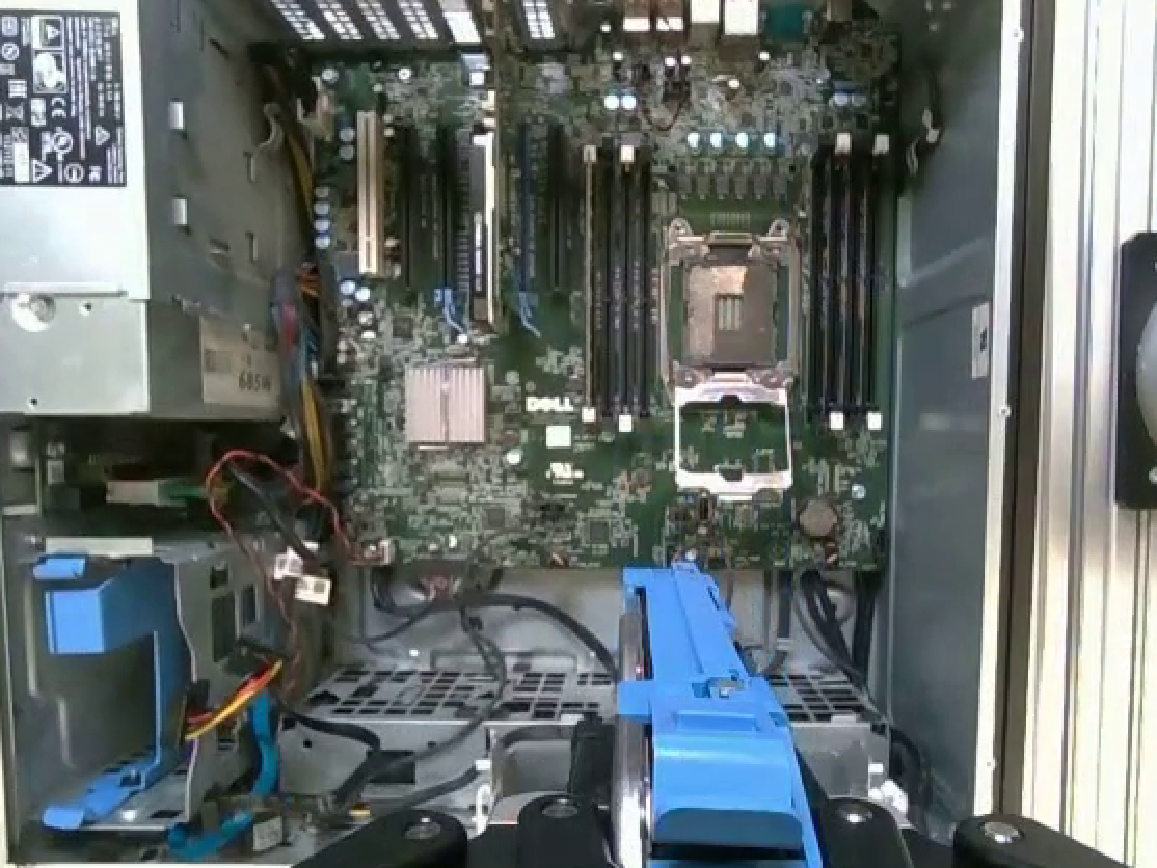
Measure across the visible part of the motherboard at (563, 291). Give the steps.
Physical span ≈ 31.4 cm
Opposite edges: (328, 290), (889, 294)
Span in pixels = √((889 - 328)² + (294 - 290)²) = 561 px
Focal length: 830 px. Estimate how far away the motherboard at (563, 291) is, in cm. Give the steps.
Distance = focal length × physical span / span in pixels = 830 × 31.4 / 561 = 46.5 cm
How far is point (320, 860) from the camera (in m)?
0.10
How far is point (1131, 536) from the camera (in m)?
0.49
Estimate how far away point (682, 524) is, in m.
0.47
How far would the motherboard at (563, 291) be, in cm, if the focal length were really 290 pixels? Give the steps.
Distance = focal length × physical span / span in pixels = 290 × 31.4 / 561 = 16.2 cm
